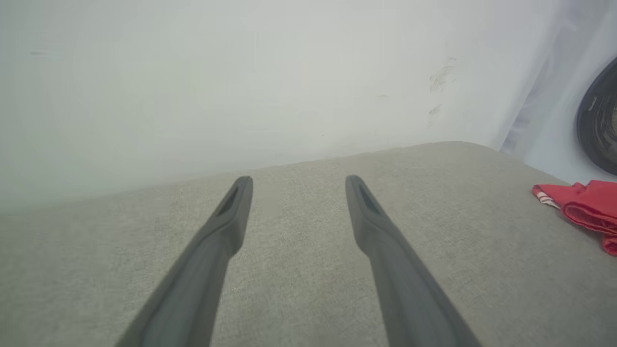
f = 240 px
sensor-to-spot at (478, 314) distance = 7 inches.
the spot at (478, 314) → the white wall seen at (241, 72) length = 18 inches.
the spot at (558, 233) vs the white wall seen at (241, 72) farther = The white wall seen at (241, 72).
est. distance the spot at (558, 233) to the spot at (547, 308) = 6 inches.
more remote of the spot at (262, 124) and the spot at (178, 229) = The spot at (262, 124).
